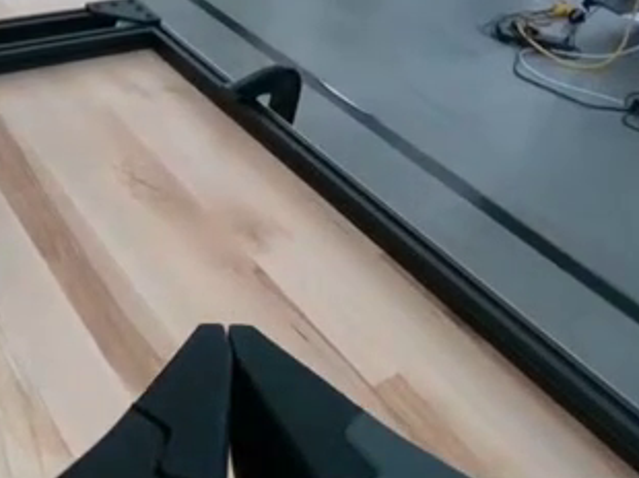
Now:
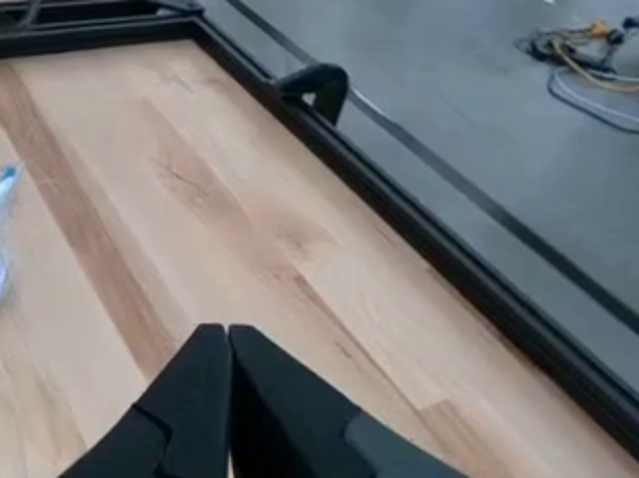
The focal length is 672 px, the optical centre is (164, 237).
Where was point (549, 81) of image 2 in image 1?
[514, 63]
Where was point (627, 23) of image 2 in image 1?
[587, 2]
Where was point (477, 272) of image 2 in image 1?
[424, 254]
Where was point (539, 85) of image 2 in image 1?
[504, 67]
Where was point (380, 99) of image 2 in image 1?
[350, 91]
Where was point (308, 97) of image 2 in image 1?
[263, 98]
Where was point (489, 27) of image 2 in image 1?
[454, 14]
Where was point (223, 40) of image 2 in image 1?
[180, 48]
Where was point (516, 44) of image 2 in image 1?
[481, 28]
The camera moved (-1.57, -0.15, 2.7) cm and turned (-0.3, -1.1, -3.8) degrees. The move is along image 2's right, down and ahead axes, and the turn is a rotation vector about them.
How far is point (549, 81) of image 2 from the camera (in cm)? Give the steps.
Match in image 1: (514, 63)
Lens distortion: small
With the camera's turn undone = (514, 63) rotated by (0.3, 1.1, 3.8) degrees = (542, 82)
Disparity in x = 542 - 549 = -7 px, too small to triangulate
Depth by eye: about 281.2 cm
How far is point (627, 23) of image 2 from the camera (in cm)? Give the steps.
Match in image 1: (587, 2)
Lens distortion: small
With the camera's turn undone = (587, 2) rotated by (0.3, 1.1, 3.8) degrees = (621, 24)
Disparity in x = 621 - 627 = -6 px, too small to triangulate
Depth by eye: about 325.9 cm
